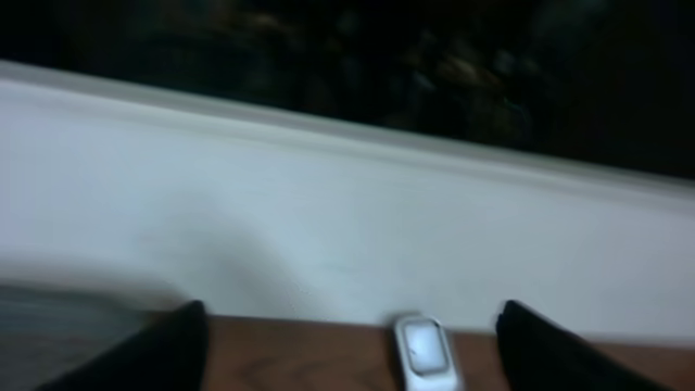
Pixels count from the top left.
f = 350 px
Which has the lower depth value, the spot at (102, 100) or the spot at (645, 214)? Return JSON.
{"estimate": "spot at (102, 100)"}
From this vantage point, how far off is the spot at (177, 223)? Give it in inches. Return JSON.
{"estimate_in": 19.6}
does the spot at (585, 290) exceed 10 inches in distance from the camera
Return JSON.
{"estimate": true}
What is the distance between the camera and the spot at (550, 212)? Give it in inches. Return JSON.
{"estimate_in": 21.9}
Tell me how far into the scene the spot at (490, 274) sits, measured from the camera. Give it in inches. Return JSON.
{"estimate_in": 24.8}
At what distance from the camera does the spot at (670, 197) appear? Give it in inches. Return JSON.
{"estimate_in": 22.3}
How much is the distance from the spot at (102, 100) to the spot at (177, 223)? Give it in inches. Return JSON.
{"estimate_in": 7.2}
